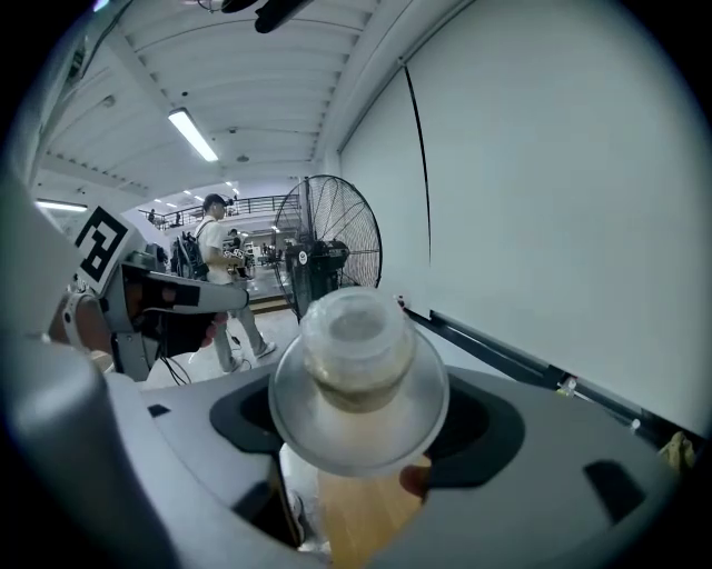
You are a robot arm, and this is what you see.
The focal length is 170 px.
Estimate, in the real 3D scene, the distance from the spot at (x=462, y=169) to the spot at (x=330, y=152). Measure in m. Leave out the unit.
2.30
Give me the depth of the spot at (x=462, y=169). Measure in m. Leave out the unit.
0.68
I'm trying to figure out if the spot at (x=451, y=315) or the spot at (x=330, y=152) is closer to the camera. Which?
spot at (x=451, y=315)
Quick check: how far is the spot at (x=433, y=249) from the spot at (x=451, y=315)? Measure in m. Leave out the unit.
0.42
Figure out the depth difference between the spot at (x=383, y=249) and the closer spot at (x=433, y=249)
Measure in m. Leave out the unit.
0.58
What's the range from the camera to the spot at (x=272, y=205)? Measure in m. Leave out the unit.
5.53
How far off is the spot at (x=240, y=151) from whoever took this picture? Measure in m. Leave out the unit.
2.05
